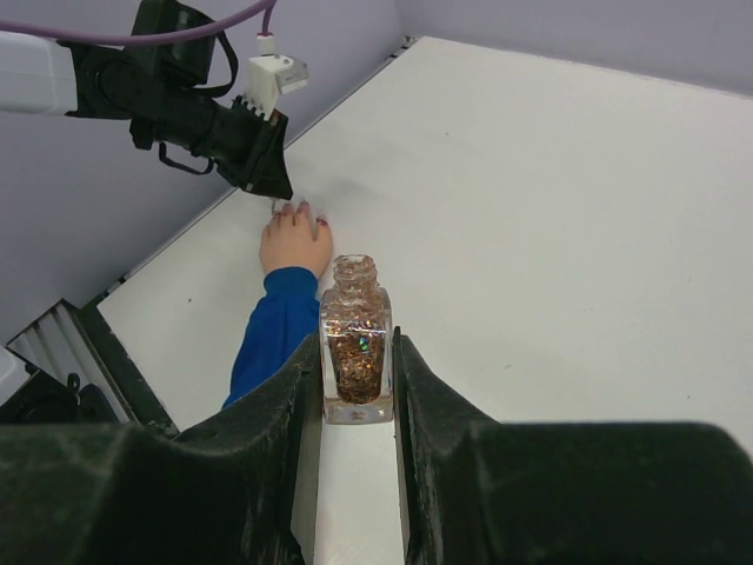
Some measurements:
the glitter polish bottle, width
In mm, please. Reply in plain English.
My estimate is 19 millimeters.
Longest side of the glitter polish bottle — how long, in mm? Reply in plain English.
Probably 47 millimeters.
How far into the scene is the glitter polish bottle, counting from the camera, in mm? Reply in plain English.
I'd say 125 millimeters.
